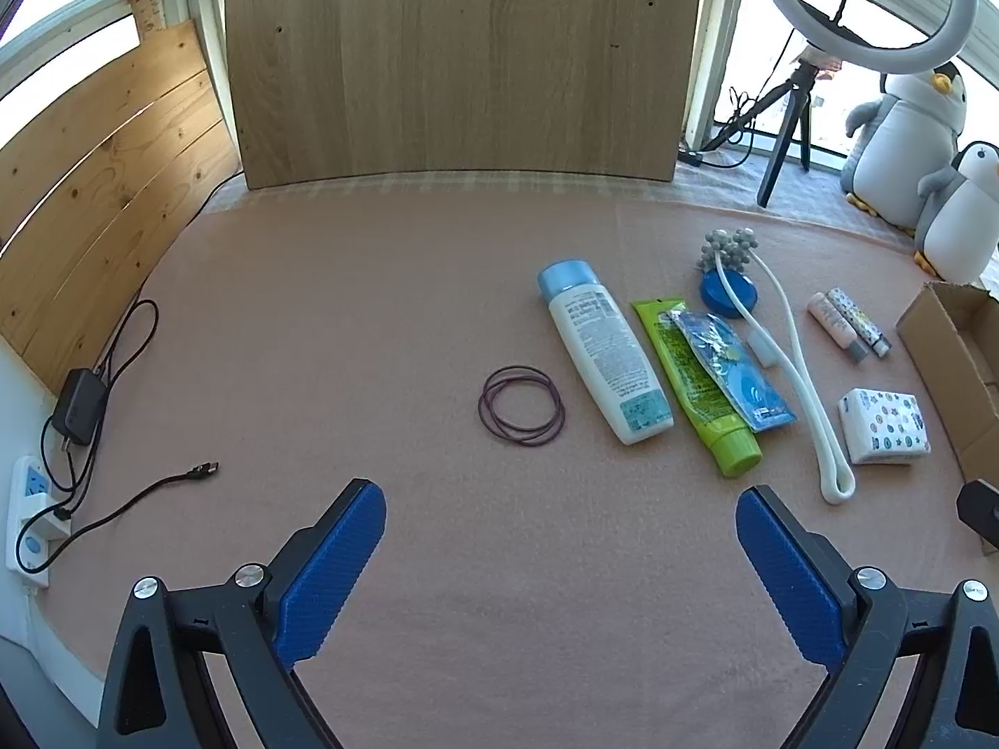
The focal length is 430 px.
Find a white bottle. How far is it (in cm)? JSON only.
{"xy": [607, 355], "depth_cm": 27.3}
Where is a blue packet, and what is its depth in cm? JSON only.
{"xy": [712, 339], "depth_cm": 29.5}
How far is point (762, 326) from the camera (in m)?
0.331
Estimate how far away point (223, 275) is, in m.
0.339
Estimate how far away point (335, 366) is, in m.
0.285
